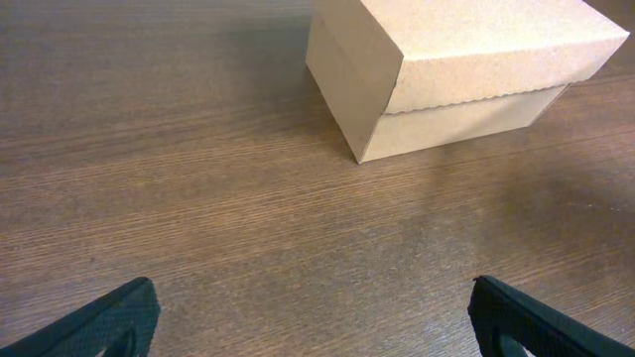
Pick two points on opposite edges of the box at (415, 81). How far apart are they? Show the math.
True size ≈ 21.4 cm
Endpoints: (317, 81), (575, 81)
Size in the image = 575 − 317 = 258 px
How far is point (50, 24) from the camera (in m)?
0.297
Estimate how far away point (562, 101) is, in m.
0.353
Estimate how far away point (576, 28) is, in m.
0.227
